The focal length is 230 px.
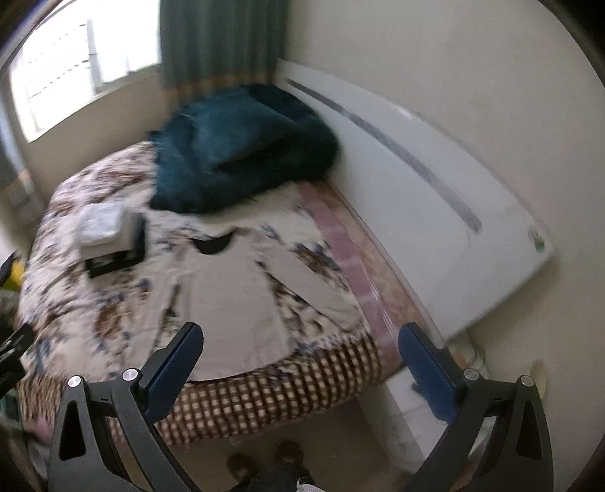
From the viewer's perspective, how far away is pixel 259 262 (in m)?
0.83

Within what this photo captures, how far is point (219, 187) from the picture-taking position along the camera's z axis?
3.305 feet

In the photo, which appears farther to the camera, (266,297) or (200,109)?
(200,109)

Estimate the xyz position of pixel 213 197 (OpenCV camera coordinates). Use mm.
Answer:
(-411, -263, 1006)

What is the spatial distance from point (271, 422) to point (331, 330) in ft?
1.07

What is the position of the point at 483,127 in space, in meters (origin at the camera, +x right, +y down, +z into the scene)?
(0.585, -0.412, 0.499)

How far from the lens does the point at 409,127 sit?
756 mm

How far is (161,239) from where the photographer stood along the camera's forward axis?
88.6cm

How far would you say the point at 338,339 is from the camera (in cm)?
63.8

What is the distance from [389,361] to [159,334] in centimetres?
73.8

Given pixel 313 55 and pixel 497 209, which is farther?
pixel 313 55

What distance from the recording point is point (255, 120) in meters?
1.07

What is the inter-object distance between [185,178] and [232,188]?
26.0 centimetres

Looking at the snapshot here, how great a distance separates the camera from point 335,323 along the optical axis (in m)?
0.68

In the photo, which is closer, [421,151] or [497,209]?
[497,209]

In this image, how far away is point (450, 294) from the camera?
0.69 metres

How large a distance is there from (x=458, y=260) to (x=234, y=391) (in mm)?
791

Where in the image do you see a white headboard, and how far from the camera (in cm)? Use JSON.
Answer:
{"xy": [435, 212], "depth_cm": 73.1}
